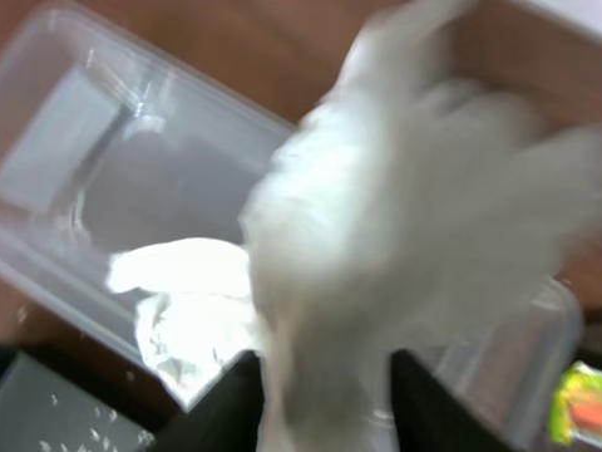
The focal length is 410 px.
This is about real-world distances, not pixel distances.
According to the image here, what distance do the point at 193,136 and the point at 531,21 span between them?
0.935 ft

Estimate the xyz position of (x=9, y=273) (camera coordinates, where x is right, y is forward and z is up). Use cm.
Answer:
(-21.6, 31.0, -3.5)

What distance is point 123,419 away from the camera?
0.288 metres

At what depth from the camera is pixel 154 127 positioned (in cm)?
32.0

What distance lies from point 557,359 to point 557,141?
163 mm

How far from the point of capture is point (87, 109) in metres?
0.325

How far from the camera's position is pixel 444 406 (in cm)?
6.6

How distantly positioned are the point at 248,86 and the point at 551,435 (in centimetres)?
33.8

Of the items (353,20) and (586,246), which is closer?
(586,246)

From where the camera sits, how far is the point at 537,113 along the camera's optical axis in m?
0.307

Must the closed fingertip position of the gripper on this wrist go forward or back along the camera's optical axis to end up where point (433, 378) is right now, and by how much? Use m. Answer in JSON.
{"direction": "back", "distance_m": 0.020}

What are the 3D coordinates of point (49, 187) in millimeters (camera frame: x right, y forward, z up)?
(-191, 317, 29)

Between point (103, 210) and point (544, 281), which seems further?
point (103, 210)

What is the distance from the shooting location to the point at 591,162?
0.981ft

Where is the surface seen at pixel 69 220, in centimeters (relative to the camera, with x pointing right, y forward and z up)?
(-17.3, 31.2, 0.4)

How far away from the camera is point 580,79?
309 mm

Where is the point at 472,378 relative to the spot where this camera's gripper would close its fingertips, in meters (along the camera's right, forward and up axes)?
(0.117, 0.185, -0.074)

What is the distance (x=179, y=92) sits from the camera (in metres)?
0.324

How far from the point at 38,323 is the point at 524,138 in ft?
1.276

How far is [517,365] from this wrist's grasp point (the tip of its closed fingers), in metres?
0.247

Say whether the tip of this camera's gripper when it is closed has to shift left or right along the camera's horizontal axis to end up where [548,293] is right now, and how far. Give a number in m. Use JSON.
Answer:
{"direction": "right", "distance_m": 0.176}

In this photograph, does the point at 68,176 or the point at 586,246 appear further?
the point at 68,176

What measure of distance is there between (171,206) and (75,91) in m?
0.118

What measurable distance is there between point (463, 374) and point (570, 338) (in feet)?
0.265

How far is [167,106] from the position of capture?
322 millimetres
